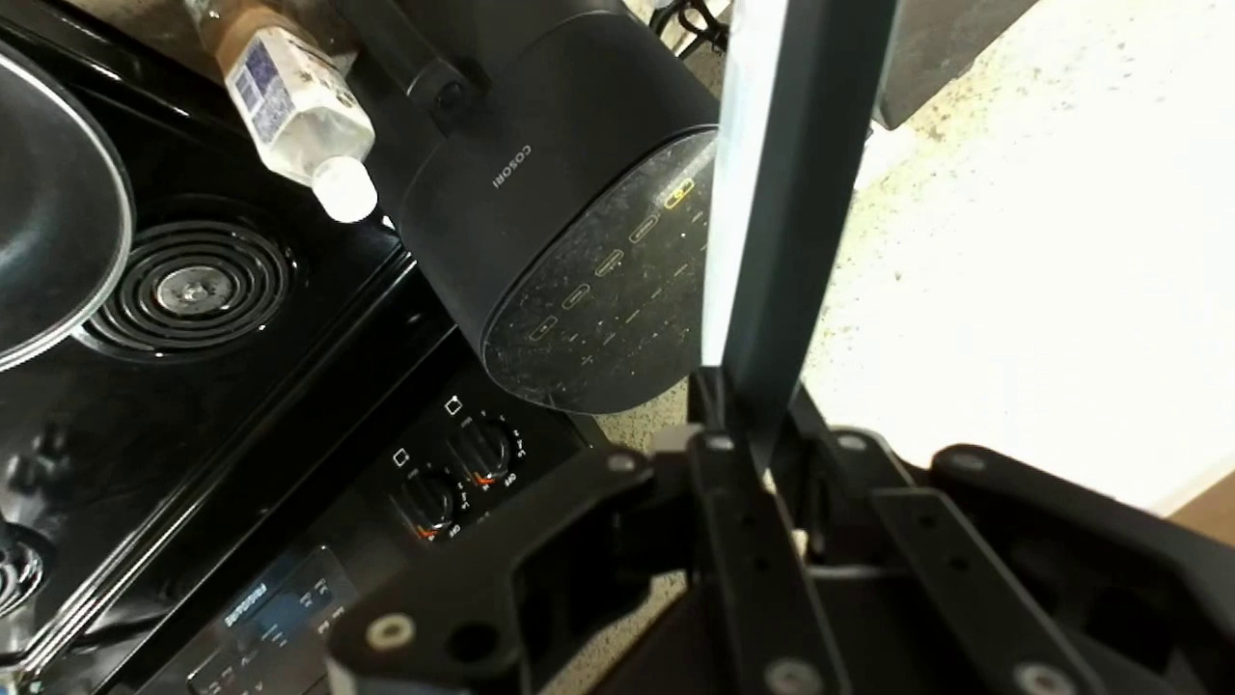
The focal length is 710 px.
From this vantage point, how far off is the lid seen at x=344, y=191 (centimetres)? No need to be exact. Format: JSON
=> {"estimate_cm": 41}
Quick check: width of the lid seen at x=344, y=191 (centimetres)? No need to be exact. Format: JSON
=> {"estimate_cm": 3}
